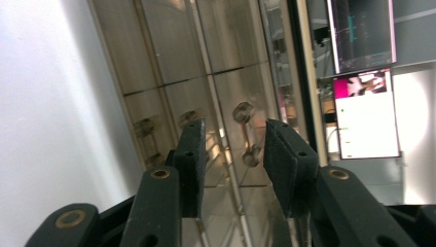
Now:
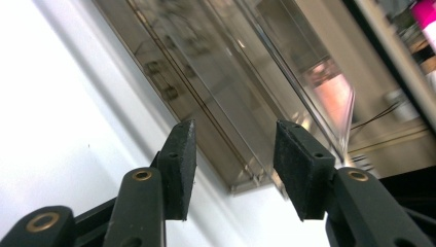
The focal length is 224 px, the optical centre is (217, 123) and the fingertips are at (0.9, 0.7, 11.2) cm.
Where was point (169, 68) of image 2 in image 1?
[162, 125]
